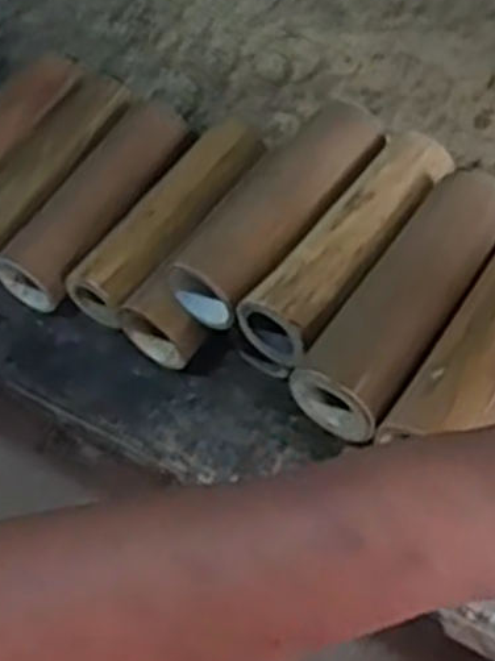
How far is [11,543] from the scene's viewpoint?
32.1 centimetres

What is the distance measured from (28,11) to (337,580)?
77.7 centimetres

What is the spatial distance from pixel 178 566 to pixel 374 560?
6.1cm

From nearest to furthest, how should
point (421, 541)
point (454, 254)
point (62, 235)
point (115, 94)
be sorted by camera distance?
1. point (421, 541)
2. point (454, 254)
3. point (62, 235)
4. point (115, 94)

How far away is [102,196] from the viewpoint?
2.367 ft

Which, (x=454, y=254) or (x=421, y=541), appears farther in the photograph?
(x=454, y=254)

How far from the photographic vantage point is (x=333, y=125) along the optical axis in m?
0.658

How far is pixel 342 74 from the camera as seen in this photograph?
83.6cm

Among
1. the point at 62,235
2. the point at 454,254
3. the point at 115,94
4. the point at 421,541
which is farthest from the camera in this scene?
the point at 115,94

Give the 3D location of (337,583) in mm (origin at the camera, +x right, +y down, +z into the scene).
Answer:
(26, 72, 290)

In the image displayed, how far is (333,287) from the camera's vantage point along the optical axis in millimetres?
580

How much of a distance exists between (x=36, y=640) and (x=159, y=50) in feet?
2.184

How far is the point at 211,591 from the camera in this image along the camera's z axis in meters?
0.295

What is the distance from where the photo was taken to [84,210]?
716mm

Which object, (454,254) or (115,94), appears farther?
(115,94)

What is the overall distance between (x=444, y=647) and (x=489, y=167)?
55.9 cm

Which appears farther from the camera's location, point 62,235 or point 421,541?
point 62,235

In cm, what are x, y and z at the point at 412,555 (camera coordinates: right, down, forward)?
(4.7, 6.3, 28.6)

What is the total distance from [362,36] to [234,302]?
0.387 m

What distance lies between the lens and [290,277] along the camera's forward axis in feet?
1.910

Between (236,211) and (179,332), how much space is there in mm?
88

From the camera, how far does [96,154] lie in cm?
73.9

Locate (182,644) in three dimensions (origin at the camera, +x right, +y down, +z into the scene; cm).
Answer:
(-1.9, 9.1, 30.0)
